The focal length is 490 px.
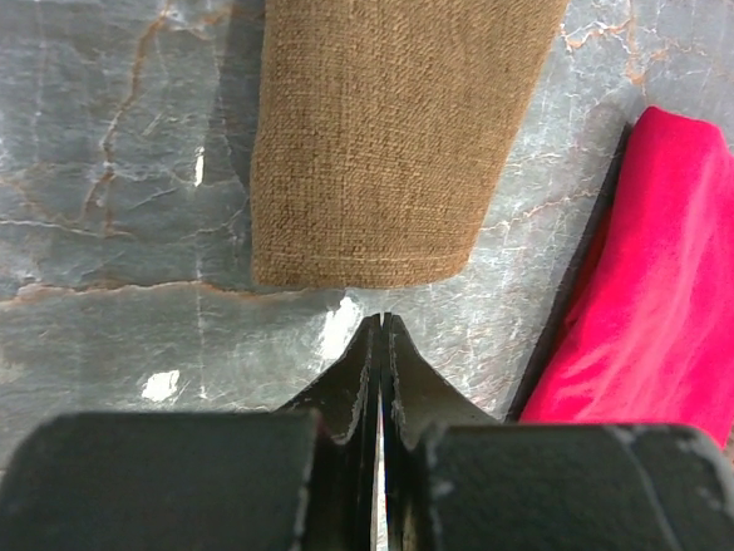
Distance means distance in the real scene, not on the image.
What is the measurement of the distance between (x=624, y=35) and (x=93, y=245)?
0.199 m

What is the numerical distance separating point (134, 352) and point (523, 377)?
0.570 ft

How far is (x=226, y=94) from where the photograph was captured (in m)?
0.116

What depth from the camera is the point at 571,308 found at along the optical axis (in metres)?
0.225

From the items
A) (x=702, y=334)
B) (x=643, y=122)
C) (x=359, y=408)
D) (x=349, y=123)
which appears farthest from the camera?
(x=702, y=334)

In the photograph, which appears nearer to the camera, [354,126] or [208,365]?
[354,126]

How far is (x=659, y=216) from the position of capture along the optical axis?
0.647ft

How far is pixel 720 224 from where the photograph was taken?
9.57 inches

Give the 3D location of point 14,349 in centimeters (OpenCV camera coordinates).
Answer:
(-7.8, 1.6, 11.1)

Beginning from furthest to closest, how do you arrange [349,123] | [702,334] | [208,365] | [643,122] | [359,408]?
[702,334], [643,122], [208,365], [349,123], [359,408]

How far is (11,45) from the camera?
9.3cm

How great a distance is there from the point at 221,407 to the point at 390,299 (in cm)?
6.3

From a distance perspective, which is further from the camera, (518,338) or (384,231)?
(518,338)

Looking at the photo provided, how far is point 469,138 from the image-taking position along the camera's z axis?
0.123 metres

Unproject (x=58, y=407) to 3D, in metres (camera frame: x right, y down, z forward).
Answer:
(-0.074, 0.032, 0.121)

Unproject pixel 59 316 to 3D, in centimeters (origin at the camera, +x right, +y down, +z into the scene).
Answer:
(-7.0, 0.9, 11.4)

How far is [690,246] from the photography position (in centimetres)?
21.0

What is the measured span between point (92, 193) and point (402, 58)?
73 mm

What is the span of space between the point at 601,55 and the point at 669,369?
0.178 metres

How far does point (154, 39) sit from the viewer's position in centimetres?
10.4

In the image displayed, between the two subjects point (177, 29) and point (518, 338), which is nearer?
point (177, 29)

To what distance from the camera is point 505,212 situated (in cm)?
18.4

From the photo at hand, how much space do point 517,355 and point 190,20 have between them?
0.184 m
